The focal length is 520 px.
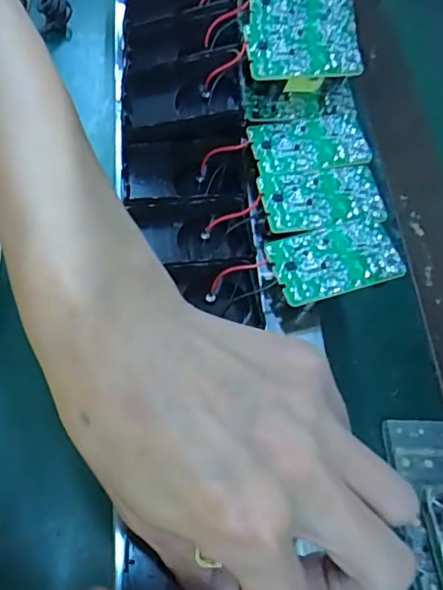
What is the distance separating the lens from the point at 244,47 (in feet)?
1.052

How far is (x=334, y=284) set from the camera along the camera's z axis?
281 millimetres

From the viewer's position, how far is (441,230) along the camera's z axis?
1.431 feet

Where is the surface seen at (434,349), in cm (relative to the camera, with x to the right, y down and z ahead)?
(13.0, 4.1, 37.4)

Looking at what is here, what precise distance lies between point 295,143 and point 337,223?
0.192 feet

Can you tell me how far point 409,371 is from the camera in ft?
1.182

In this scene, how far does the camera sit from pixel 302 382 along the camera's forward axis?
7.05 inches

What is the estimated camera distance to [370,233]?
300 millimetres

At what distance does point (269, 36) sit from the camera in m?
0.325

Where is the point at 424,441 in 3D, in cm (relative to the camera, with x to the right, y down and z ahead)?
(11.4, 9.1, 33.4)

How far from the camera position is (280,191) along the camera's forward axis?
11.95 inches

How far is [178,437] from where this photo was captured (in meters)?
0.155

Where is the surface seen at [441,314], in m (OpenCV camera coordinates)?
(0.141, 0.019, 0.395)
